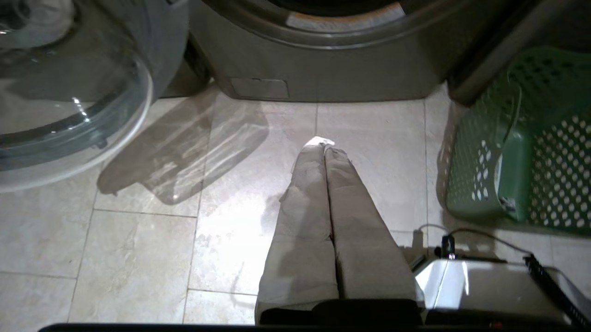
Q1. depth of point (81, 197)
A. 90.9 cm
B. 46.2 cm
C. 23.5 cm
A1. A.

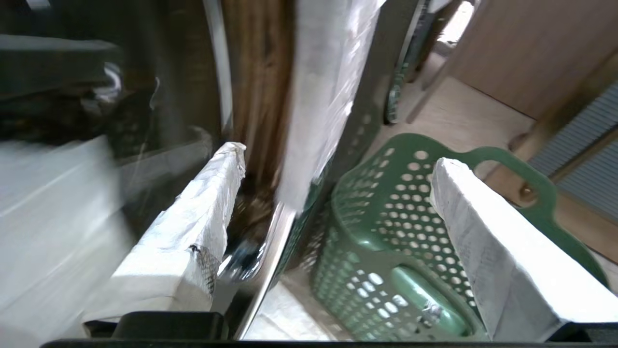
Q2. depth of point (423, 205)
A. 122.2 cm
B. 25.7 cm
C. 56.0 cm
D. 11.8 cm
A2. C.

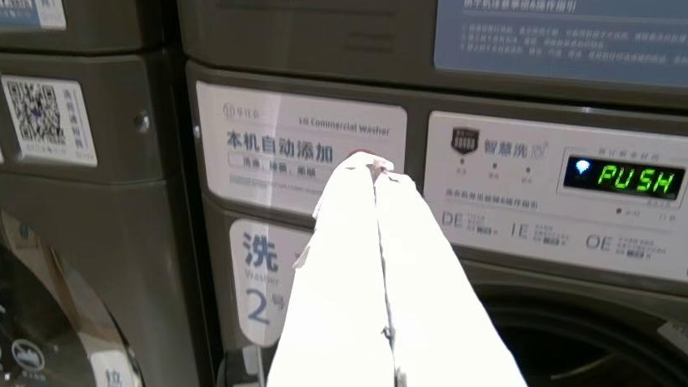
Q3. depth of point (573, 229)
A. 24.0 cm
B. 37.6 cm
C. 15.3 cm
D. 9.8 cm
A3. B.

